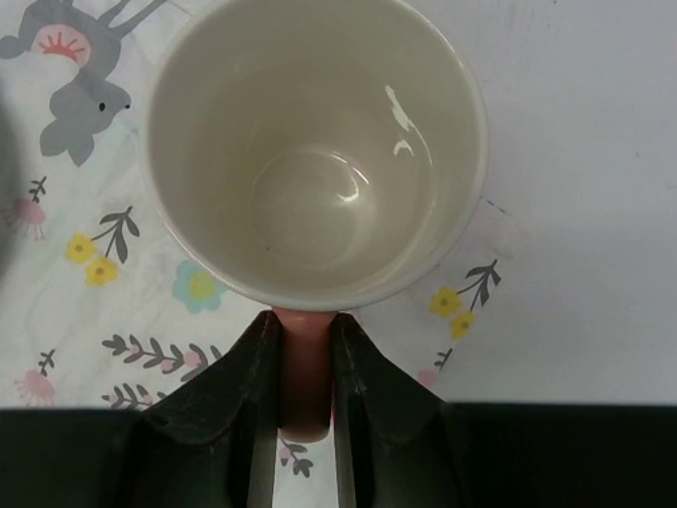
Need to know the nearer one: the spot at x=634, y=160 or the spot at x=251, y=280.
The spot at x=251, y=280
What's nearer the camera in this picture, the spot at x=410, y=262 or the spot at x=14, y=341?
The spot at x=410, y=262
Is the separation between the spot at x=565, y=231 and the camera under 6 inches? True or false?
False
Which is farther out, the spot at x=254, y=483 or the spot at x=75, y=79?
The spot at x=75, y=79
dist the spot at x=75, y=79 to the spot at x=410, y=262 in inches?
7.7 inches
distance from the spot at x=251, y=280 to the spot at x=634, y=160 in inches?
8.1 inches
